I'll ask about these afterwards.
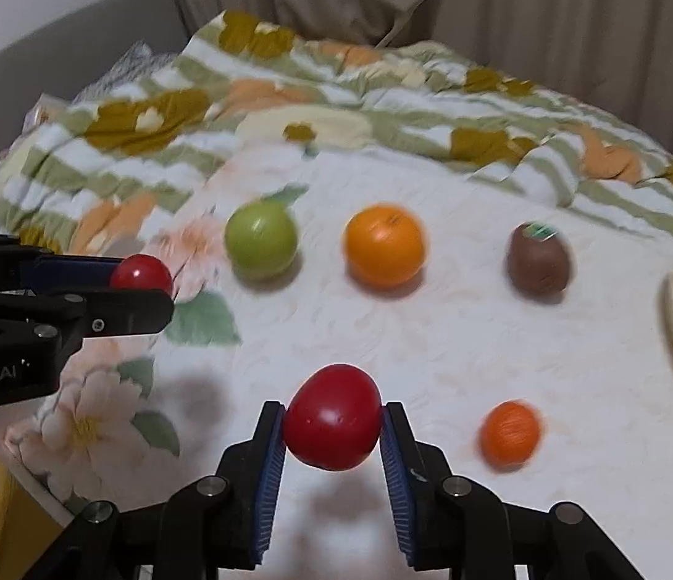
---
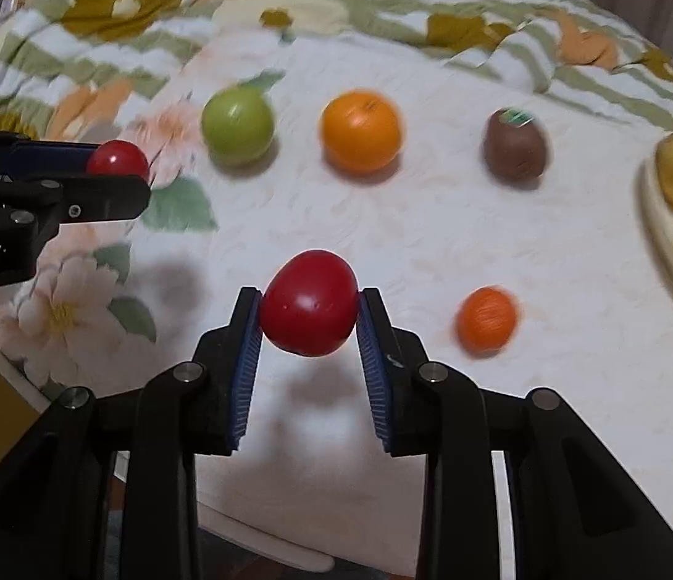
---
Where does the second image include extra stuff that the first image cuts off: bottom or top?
Bottom

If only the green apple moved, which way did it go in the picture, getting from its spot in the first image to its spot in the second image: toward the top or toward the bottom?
Toward the top

